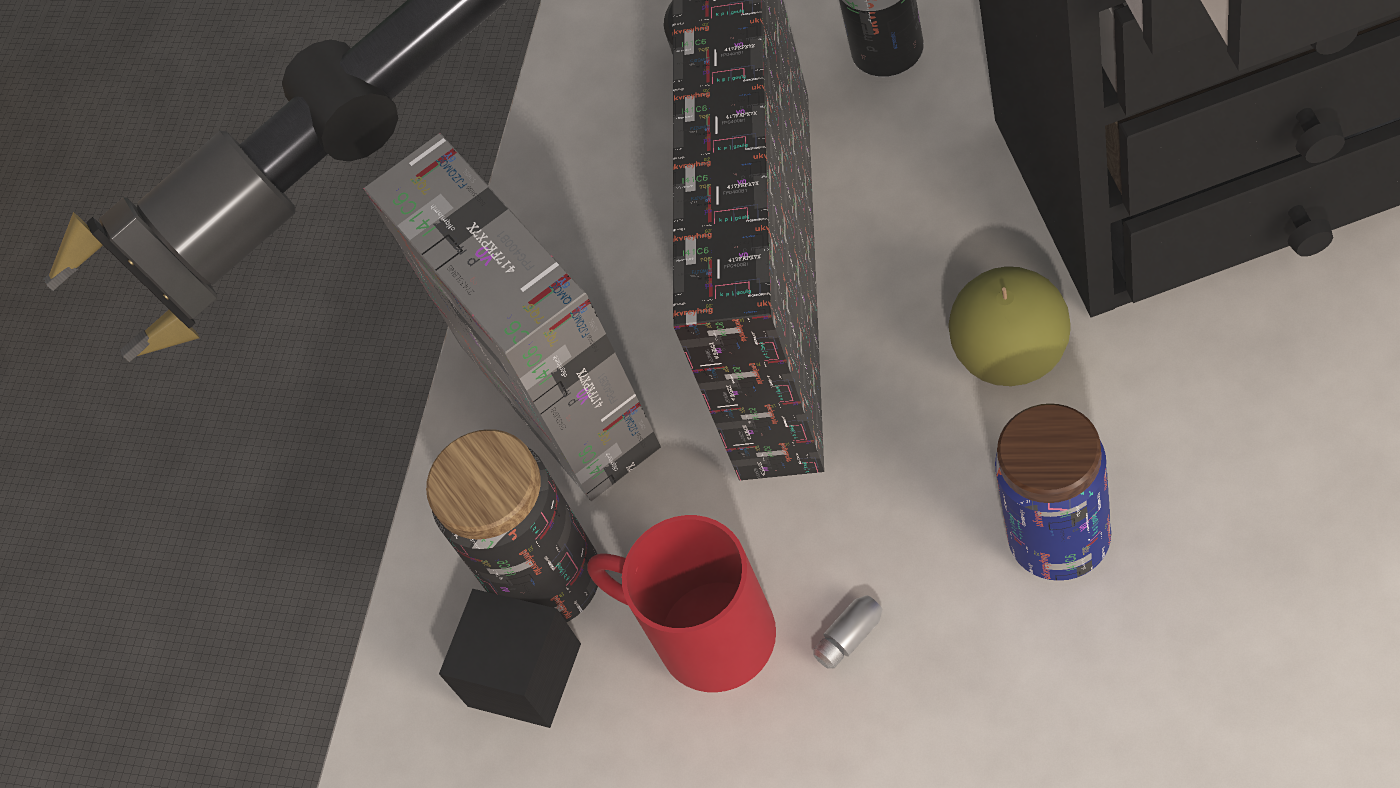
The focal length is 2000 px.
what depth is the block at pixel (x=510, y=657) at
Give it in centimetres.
The block at pixel (x=510, y=657) has a depth from the camera of 122 cm.

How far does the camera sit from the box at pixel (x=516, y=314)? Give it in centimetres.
The box at pixel (x=516, y=314) sits 117 cm from the camera.

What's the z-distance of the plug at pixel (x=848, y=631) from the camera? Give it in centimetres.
The camera's distance to the plug at pixel (x=848, y=631) comes out to 122 cm.

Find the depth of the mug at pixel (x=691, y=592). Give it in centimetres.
Measured from the camera, the mug at pixel (x=691, y=592) is 128 cm away.

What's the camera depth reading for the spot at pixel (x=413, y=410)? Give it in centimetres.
The photo places the spot at pixel (x=413, y=410) at a depth of 214 cm.

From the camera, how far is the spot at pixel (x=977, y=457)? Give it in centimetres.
Looking through the camera, the spot at pixel (x=977, y=457) is about 129 cm away.

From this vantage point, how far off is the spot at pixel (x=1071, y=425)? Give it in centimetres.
In this image, the depth of the spot at pixel (x=1071, y=425) is roughly 114 cm.

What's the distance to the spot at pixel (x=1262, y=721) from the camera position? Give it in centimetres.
The spot at pixel (x=1262, y=721) is at a depth of 117 cm.

